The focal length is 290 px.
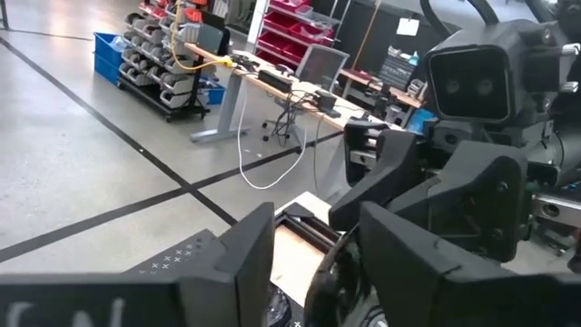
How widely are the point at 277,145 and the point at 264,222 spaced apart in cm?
305.4

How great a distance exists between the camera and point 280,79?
205.7 cm

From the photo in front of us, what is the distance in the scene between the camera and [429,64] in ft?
0.60

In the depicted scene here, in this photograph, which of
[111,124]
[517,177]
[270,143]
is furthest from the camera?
[270,143]

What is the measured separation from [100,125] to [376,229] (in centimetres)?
279.4

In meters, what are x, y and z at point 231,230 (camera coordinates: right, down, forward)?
(-0.017, 0.018, 0.080)

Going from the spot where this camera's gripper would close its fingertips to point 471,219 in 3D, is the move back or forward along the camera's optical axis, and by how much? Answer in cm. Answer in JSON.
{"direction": "forward", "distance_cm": 4.1}

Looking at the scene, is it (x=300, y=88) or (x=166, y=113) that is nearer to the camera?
(x=300, y=88)

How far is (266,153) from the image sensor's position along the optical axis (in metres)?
2.91

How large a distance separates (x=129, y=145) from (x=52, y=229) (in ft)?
3.13

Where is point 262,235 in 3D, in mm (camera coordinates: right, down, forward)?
(-8, 19, 80)

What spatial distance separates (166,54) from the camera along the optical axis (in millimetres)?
2599

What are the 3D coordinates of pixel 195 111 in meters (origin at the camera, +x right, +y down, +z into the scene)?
(-0.996, -0.562, 3.006)

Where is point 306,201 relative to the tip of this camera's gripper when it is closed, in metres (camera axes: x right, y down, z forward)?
(0.026, 0.074, 0.670)

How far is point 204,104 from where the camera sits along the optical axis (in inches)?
121.85

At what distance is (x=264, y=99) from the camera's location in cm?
430.8

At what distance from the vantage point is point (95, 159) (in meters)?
1.99

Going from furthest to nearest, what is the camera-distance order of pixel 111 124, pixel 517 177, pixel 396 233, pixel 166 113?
pixel 166 113 > pixel 111 124 > pixel 517 177 > pixel 396 233

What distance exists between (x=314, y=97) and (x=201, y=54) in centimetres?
103.7

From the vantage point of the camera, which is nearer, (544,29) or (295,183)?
(544,29)

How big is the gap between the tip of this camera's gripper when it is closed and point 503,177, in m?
0.10

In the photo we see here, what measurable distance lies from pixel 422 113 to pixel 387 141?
403.8 cm

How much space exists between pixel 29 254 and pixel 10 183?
554mm

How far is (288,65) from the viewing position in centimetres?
468.3

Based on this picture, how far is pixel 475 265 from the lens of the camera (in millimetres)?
61

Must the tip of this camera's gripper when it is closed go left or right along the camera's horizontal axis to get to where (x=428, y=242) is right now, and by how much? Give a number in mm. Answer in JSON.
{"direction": "right", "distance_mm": 23}
